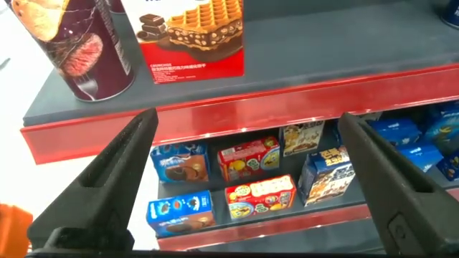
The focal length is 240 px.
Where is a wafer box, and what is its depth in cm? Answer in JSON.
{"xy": [191, 36], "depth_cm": 20.3}
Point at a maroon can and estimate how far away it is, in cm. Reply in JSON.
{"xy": [82, 43], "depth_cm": 19.5}
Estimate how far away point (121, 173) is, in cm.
8.6
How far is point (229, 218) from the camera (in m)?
0.519
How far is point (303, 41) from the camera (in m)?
0.281
